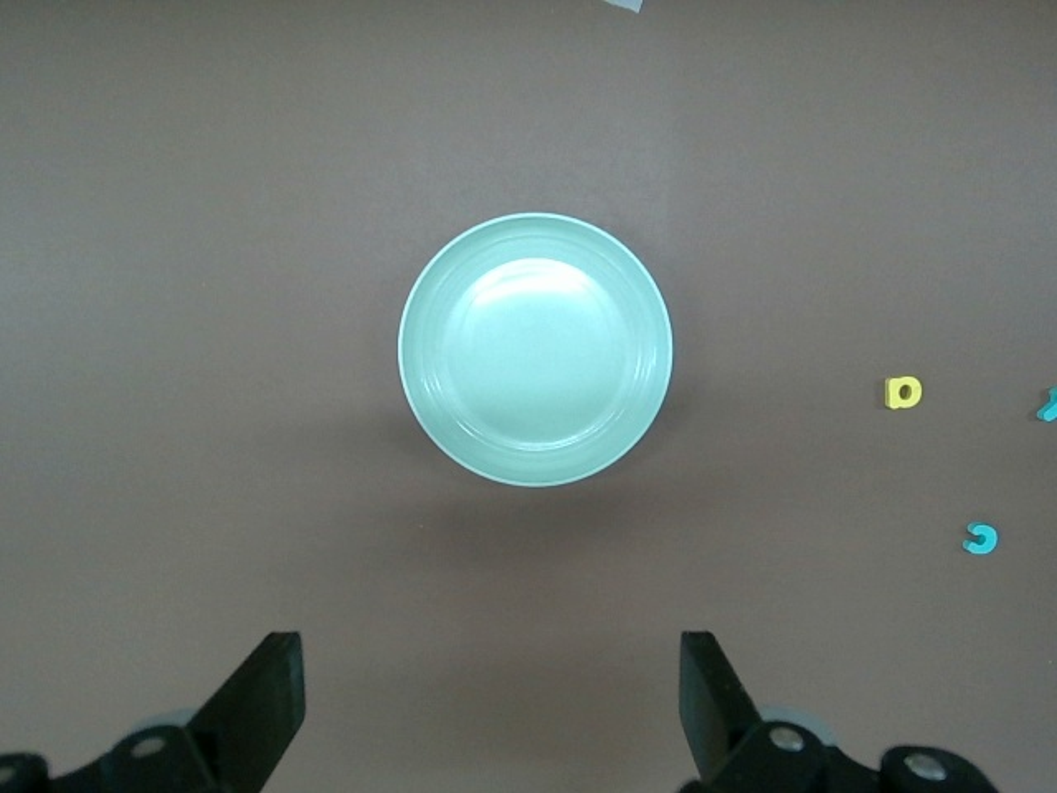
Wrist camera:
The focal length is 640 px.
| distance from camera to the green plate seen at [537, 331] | 47.9 cm |
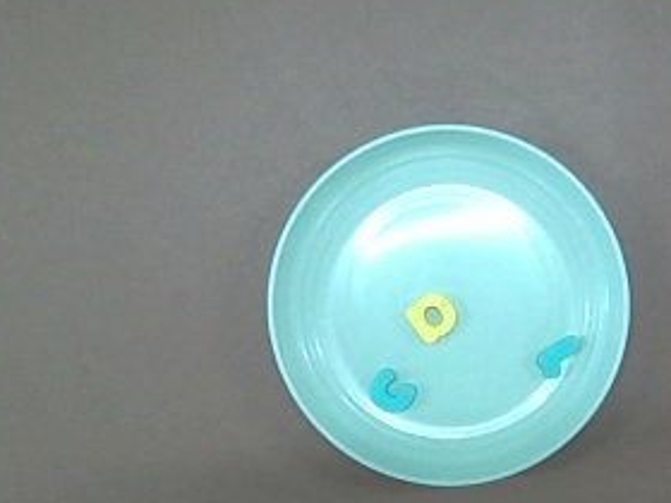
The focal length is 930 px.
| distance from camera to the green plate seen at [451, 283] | 52.8 cm |
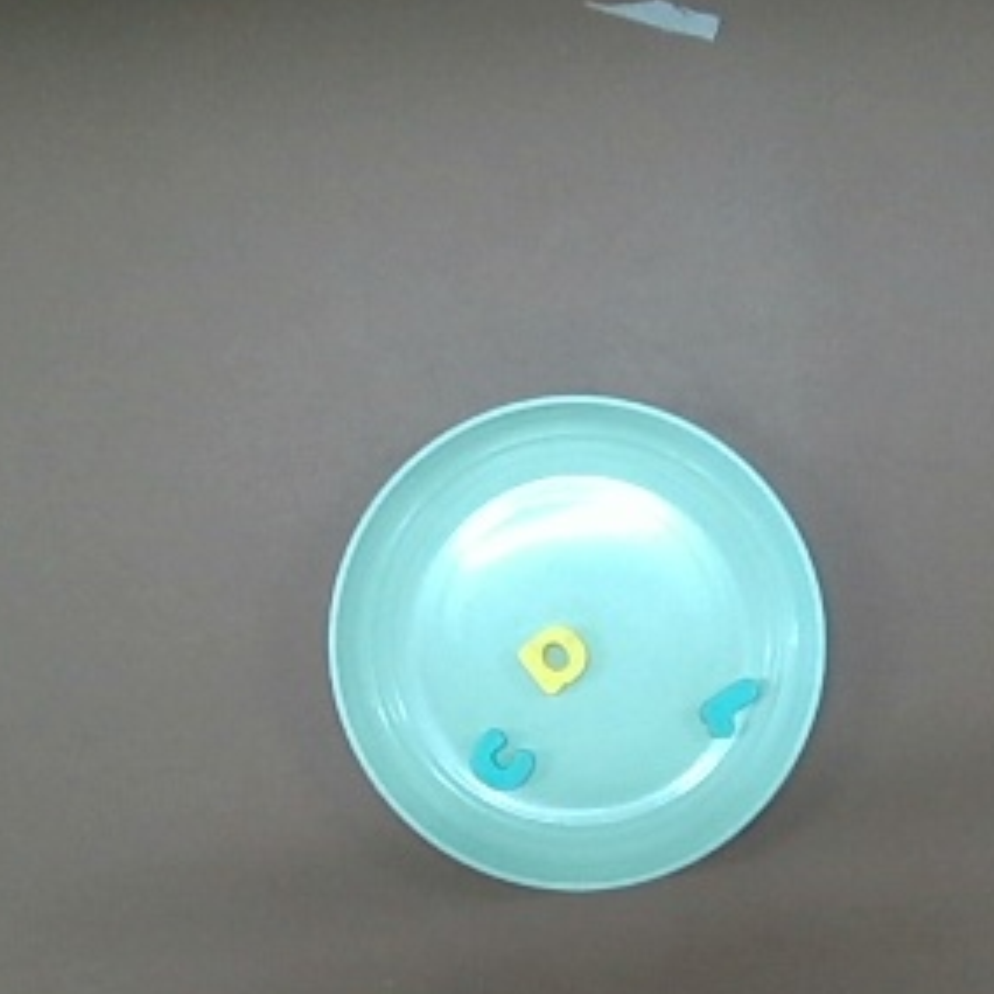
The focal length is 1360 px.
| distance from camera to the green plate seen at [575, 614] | 56.1 cm |
